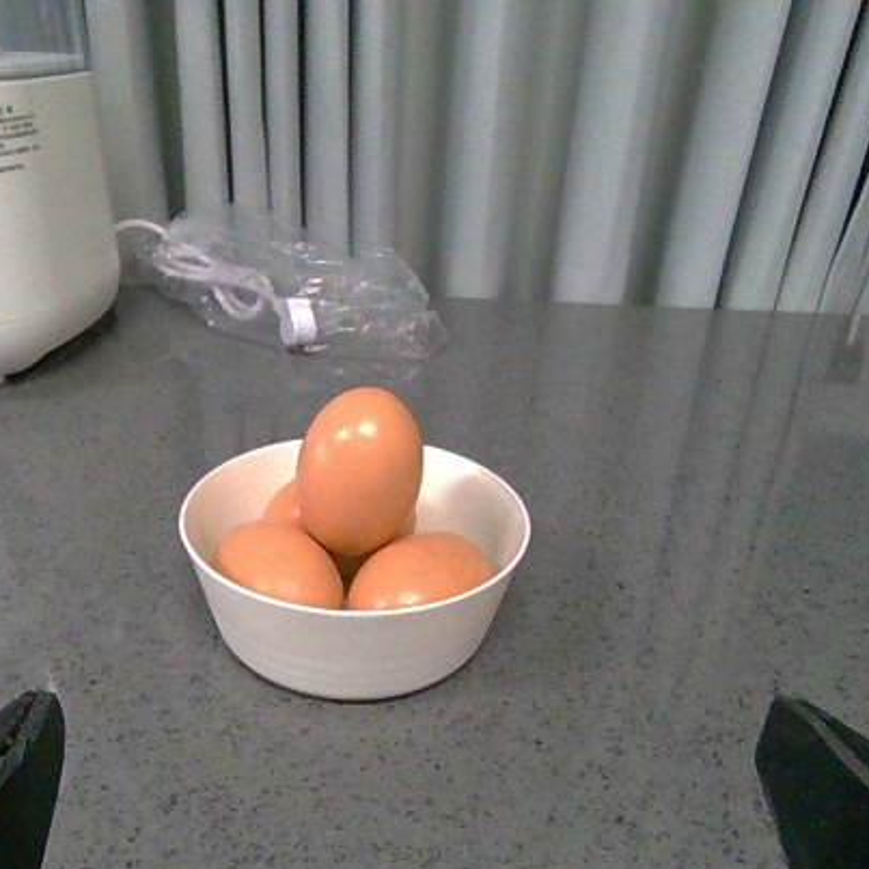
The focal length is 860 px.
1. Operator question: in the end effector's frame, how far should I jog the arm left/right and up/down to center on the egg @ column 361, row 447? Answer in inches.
right: 0.1 inches / down: 1.8 inches
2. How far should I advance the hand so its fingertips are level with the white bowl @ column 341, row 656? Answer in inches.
5.0 inches
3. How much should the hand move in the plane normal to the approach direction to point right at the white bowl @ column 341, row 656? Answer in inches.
left: 0.2 inches / down: 3.6 inches
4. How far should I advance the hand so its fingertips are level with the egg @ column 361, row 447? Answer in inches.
6.8 inches
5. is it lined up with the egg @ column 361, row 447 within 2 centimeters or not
nope
